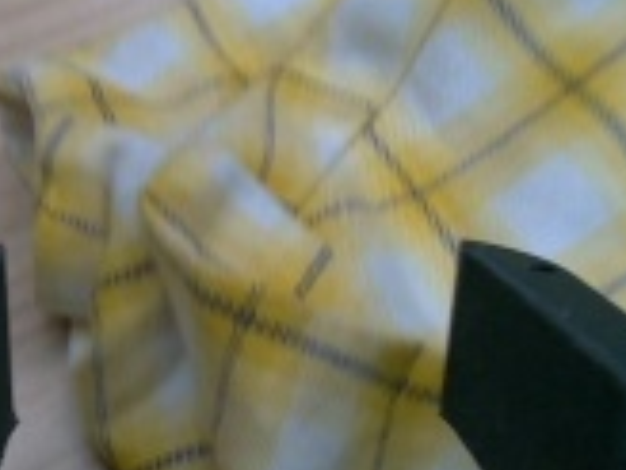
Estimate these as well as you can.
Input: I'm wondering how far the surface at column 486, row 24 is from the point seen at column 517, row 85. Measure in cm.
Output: 1.1 cm
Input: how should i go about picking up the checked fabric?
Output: pinch one of the raised folds gently and lift slowly so it doesn't slip out of the grip.
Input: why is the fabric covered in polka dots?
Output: it isn't, it has a checked pattern with dark lines crossing it.
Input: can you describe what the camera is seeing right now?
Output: a crumpled yellow and white checked cloth with thin dark lines fills most of the view, lying on a light brown surface. dark gripper parts poke in at the left and right edges. the picture is a bit blurry.
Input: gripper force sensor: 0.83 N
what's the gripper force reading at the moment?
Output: 0.83 N
